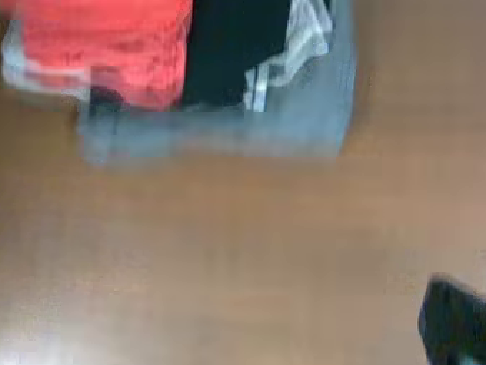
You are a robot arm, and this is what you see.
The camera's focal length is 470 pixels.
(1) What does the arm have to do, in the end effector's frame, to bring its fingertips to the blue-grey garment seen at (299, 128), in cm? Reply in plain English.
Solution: It's 9.4 centimeters to the right, 11.2 centimeters down and 33.4 centimeters forward.
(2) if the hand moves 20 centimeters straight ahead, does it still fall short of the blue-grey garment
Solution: yes
